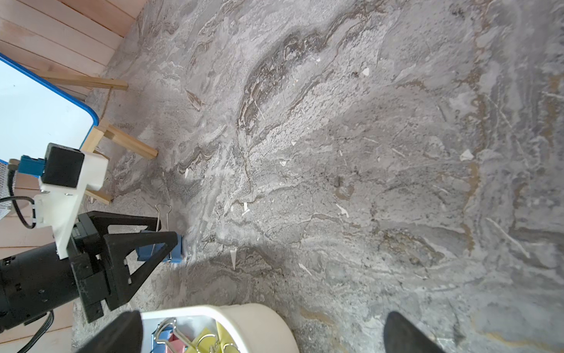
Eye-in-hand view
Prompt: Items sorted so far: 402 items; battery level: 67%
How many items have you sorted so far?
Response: 402 items

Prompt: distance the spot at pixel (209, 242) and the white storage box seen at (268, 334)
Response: 0.135 m

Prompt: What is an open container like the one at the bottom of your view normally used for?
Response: Holding and storing small items

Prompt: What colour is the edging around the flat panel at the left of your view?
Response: Blue

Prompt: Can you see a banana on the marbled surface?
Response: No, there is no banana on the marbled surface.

